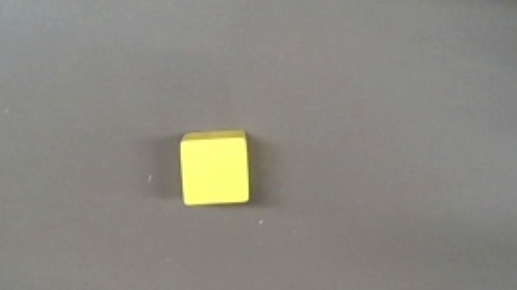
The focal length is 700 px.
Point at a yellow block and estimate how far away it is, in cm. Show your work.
Pixel: (213, 158)
Edges: (213, 133), (216, 203)
Size in pixels = sqrt((216 - 213)^2 + (203 - 133)^2) = 70 px
Actual size: about 5.2 cm
Distance from the camera = focal length * actual size / size in pixels = 700 * 5.2 / 70 = 52.0 cm
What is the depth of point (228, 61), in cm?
55.1
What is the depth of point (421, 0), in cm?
53.4
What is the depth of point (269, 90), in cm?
55.2
